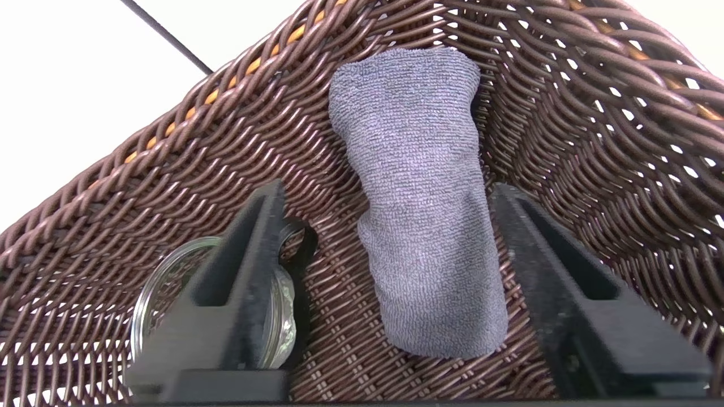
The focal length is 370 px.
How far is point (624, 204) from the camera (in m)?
0.128
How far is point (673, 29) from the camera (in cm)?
20.1
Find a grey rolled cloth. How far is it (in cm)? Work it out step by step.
Pixel: (421, 210)
Endpoints: (399, 48), (435, 357)
Apparent span = √((435 - 399)² + (357 - 48)²) = 311 px
Actual span ≈ 12.4 cm
Depth = focal length × actual span / apparent span = 370 × 12.4 / 311 = 14.8 cm
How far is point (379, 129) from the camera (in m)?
0.142
